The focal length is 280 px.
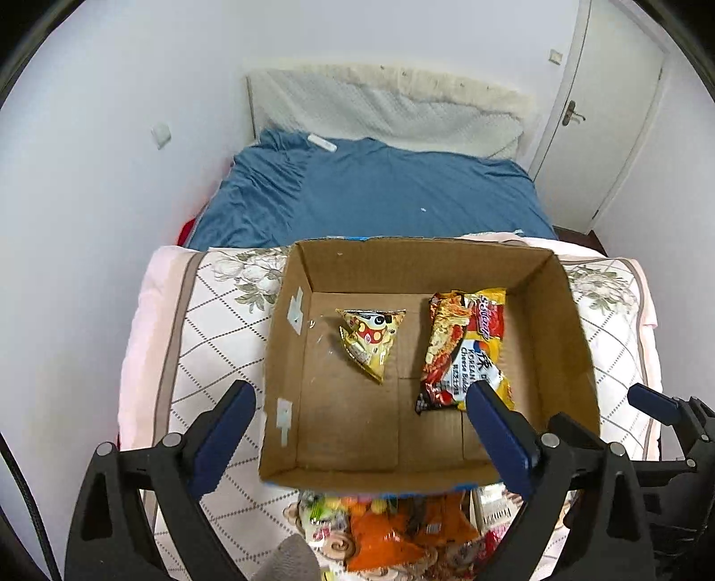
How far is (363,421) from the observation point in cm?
29.9

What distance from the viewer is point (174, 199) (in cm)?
71.6

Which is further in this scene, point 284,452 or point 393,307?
point 393,307

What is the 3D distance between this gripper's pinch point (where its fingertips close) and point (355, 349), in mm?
177

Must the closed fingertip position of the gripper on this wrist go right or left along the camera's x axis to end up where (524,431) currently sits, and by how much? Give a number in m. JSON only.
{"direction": "right", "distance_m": 0.059}

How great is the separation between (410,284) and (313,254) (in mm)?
134

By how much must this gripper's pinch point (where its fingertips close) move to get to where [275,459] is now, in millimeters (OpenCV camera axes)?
(-77, 113, 93)

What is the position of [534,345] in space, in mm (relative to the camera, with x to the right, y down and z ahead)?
(243, 56, 315)

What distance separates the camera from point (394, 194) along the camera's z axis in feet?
3.318

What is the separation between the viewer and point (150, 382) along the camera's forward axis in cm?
31.1

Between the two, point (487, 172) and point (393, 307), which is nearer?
point (393, 307)

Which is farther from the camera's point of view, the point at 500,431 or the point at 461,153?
the point at 461,153

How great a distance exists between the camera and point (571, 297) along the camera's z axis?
0.244m

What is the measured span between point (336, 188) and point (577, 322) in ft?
3.173

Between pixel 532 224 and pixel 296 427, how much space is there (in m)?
1.160

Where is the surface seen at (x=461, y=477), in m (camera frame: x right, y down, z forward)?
(0.100, 0.164, 0.208)

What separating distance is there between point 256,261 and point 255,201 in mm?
644

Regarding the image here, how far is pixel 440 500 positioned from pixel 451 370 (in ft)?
0.491

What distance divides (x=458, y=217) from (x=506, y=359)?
2.561 feet

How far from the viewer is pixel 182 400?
1.002 ft

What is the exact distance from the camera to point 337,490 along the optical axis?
0.618 feet

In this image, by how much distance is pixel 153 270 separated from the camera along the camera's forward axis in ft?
1.199

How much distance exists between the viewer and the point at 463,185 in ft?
3.504

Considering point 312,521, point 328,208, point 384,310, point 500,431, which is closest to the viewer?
point 500,431

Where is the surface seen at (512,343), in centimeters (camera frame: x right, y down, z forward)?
(21.1, 5.4, 32.7)

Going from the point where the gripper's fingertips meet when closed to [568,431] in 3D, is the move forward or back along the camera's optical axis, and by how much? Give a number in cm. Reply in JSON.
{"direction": "back", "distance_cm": 3.4}

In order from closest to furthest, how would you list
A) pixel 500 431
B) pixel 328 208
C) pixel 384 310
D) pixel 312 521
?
pixel 500 431, pixel 312 521, pixel 384 310, pixel 328 208
